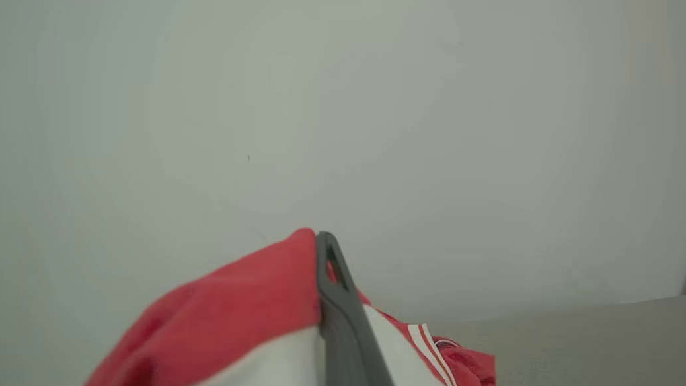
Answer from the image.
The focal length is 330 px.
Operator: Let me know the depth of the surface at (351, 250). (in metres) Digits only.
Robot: 0.725
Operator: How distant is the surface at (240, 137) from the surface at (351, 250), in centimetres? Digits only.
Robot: 33.9
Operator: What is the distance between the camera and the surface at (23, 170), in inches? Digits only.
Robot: 20.7
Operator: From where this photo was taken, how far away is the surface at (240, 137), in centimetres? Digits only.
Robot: 62.3
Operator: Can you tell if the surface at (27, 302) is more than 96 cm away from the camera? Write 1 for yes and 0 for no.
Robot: 0
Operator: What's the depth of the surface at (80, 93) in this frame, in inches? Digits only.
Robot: 21.1
